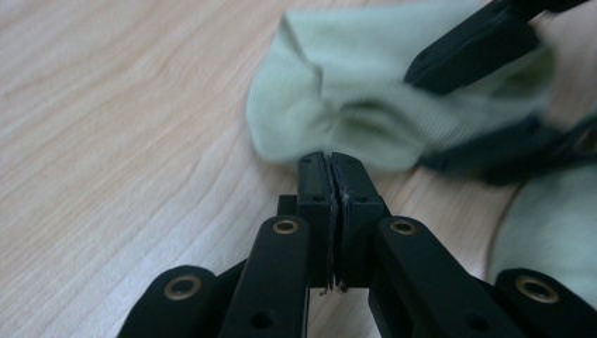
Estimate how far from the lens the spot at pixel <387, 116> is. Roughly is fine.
~10 cm
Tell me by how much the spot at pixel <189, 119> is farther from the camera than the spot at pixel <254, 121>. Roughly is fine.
~2 cm
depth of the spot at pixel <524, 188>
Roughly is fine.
~11 cm
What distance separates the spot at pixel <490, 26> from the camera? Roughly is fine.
~9 cm
